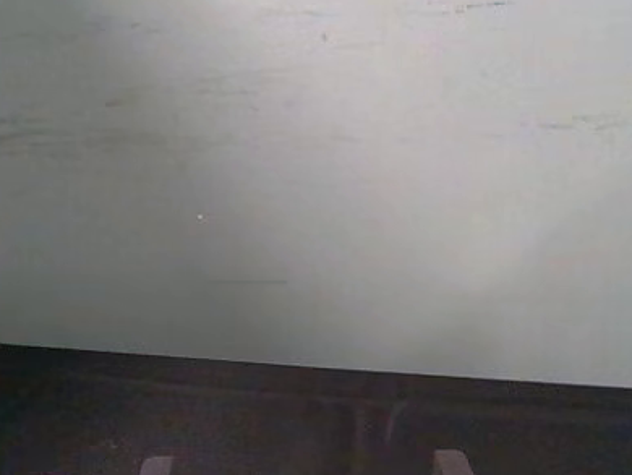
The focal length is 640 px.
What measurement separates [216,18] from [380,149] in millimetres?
243

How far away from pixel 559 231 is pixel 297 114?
0.320 m

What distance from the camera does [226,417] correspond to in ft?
1.449

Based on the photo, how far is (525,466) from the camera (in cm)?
38.3

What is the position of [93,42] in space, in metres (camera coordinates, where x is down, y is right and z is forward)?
(-0.243, -0.277, 0.773)

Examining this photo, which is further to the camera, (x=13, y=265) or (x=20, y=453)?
(x=13, y=265)

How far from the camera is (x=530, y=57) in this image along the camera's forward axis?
67.7 centimetres

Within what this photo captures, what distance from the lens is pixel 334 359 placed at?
836 millimetres

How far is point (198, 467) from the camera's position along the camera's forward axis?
1.287ft

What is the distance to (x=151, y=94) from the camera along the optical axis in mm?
777

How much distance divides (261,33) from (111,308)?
1.443 feet

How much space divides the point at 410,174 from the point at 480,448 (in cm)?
39.5

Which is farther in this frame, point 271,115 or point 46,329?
point 46,329

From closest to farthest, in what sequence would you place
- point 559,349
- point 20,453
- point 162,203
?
point 20,453 < point 559,349 < point 162,203

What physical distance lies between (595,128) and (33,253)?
74.0cm

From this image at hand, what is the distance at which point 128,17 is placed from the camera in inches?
29.63

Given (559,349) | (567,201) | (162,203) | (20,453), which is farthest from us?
(162,203)

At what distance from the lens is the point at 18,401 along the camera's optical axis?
47.0cm

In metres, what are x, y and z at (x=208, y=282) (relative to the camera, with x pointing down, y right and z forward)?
(0.061, -0.144, 0.843)

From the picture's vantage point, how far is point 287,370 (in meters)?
0.498

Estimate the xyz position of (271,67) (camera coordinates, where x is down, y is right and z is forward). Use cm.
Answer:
(-19.6, -5.2, 73.5)

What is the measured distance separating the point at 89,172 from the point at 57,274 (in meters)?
0.171

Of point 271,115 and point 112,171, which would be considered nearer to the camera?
point 271,115
